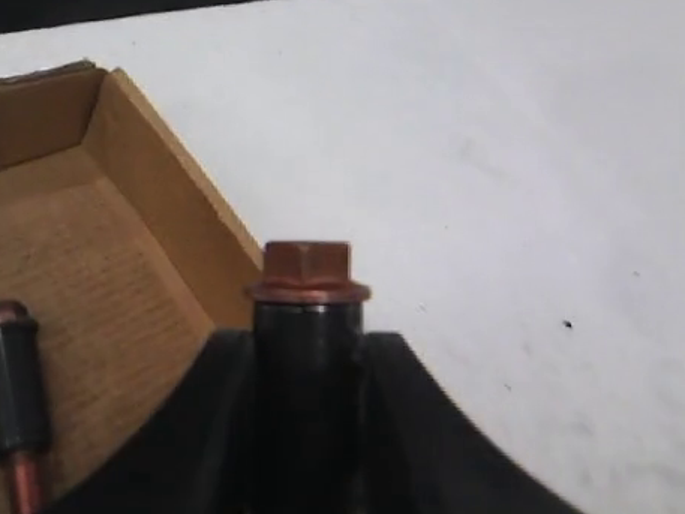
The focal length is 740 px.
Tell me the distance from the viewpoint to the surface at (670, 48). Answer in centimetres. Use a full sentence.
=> Relative to the camera, the surface at (670, 48) sits at a depth of 50.4 cm.
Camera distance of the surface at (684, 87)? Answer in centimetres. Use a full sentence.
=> The z-distance from the camera to the surface at (684, 87) is 48.0 cm.
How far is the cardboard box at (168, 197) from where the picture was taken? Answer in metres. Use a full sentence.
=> Relative to the camera, the cardboard box at (168, 197) sits at a depth of 0.246 m.
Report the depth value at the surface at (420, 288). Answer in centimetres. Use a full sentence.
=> In this image, the depth of the surface at (420, 288) is roughly 30.2 cm.
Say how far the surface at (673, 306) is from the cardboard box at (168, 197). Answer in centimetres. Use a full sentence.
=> The estimated distance from the cardboard box at (168, 197) to the surface at (673, 306) is 24.3 cm.
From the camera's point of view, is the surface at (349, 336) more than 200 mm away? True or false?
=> false
